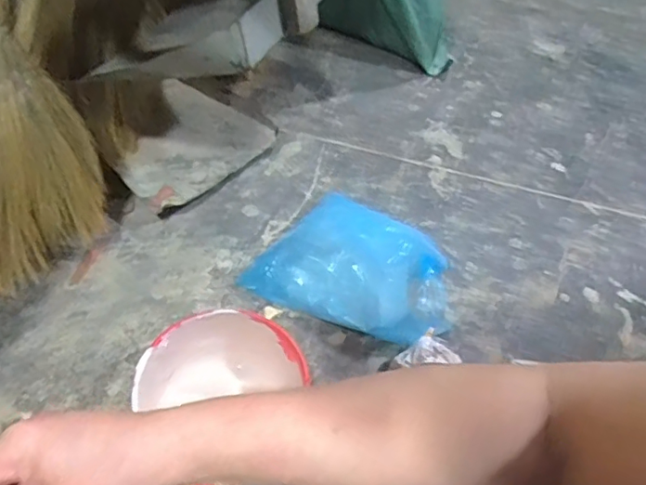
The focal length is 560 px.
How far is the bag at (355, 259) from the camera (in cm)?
76.1
